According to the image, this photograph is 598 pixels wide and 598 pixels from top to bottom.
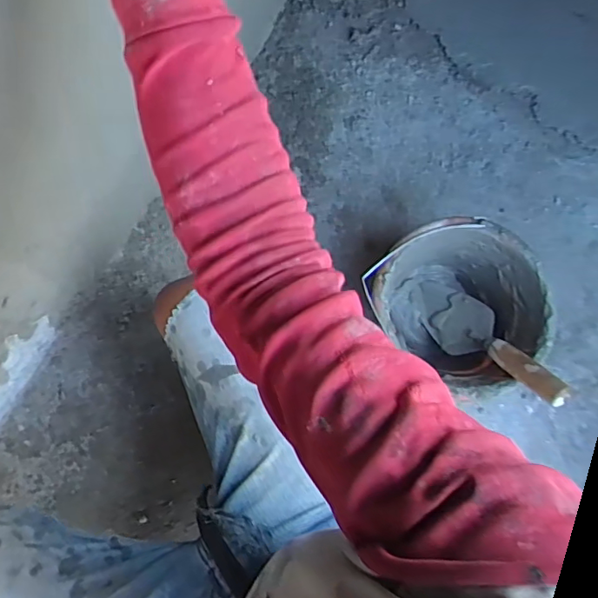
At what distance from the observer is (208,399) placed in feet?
2.094

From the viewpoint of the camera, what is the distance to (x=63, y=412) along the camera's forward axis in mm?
822

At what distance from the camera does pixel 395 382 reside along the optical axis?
0.291 metres

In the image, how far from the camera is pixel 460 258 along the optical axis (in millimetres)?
841

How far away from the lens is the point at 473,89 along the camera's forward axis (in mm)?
965

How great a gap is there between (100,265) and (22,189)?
351 millimetres

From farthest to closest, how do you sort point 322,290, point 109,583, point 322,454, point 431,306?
point 431,306
point 109,583
point 322,290
point 322,454

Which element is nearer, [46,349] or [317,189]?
[46,349]

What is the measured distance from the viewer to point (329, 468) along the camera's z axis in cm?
28.7

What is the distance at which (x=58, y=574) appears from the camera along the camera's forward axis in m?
0.621

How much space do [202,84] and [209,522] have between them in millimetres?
487

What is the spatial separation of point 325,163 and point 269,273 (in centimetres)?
63.4

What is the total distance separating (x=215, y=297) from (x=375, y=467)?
148 millimetres

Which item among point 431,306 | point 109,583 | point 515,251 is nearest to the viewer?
point 109,583

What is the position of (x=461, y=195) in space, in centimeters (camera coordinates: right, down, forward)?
(28.7, -18.3, 96.1)

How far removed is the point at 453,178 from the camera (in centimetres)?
95.2

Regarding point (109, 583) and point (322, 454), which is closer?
point (322, 454)

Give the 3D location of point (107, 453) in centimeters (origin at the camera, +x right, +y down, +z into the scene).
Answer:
(-29.2, 23.5, 82.9)

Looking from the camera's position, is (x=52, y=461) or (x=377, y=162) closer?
(x=52, y=461)

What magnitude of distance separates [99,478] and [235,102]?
27.37 inches

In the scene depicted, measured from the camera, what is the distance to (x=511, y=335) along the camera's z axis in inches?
31.41

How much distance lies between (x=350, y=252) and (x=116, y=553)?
56.2 centimetres

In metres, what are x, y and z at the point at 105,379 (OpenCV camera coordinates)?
(-0.298, 0.124, 0.840)
